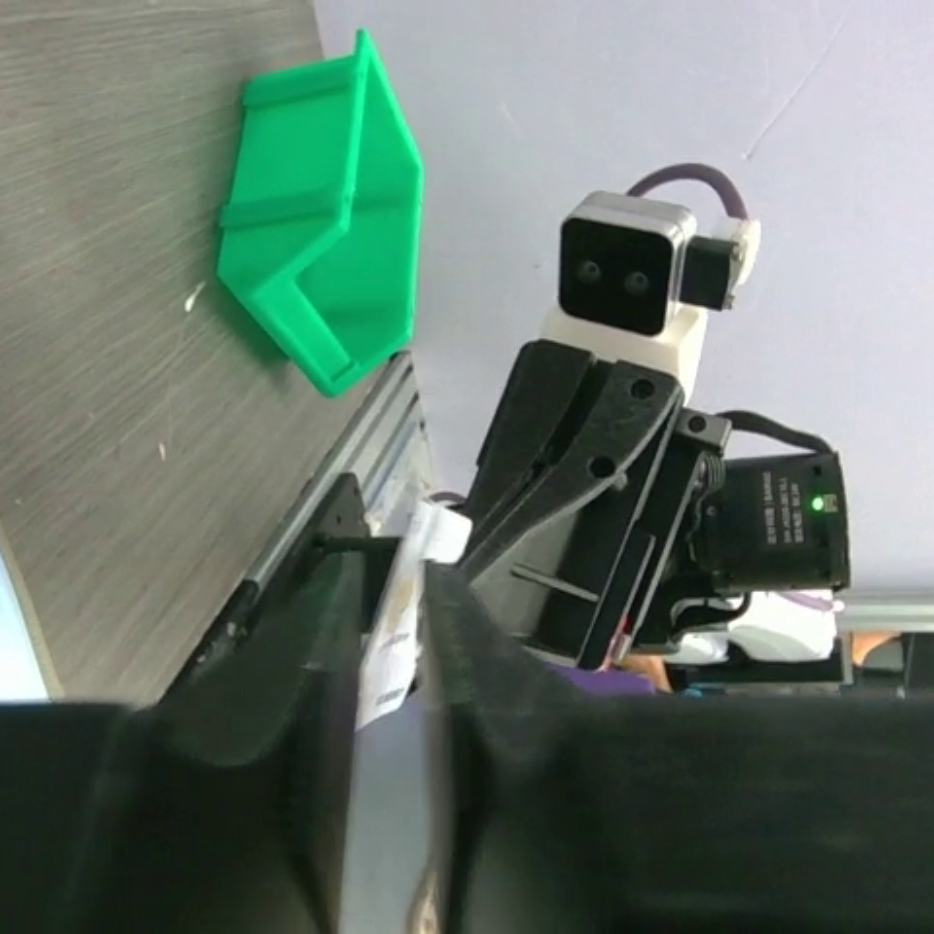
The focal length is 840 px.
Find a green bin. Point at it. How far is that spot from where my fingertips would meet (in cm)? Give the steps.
Where the fingertips would meet: pixel (384, 573), depth: about 14.9 cm
Green bin: pixel (320, 218), depth: about 44.5 cm
Forward = object depth - fingertip depth = 44.5 - 14.9 = 29.6 cm
Right of the fingertips: about -4.1 cm
Down from the fingertips: about -15.1 cm
Total distance = sqrt(forward^2 + right^2 + down^2) = sqrt(29.6^2 + (-4.1)^2 + (-15.1)^2) = 33.5 cm
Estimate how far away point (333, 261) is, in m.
0.57
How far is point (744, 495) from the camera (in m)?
0.33
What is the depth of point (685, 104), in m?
0.63
